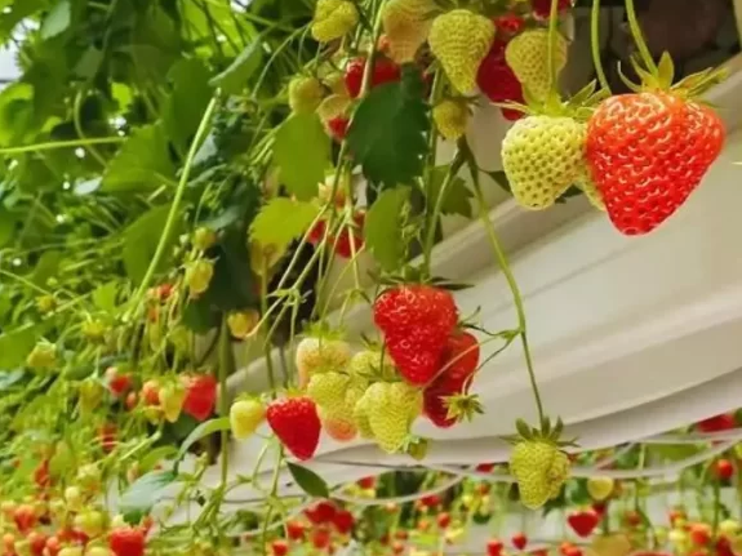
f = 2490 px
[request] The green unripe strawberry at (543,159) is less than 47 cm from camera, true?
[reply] No
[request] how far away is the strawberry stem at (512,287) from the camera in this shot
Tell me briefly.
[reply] Measured from the camera, the strawberry stem at (512,287) is 79.2 cm away.
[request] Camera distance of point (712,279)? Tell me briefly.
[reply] Measured from the camera, point (712,279) is 85.9 cm away.
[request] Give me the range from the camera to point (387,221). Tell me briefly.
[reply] The distance from the camera to point (387,221) is 95.3 cm.
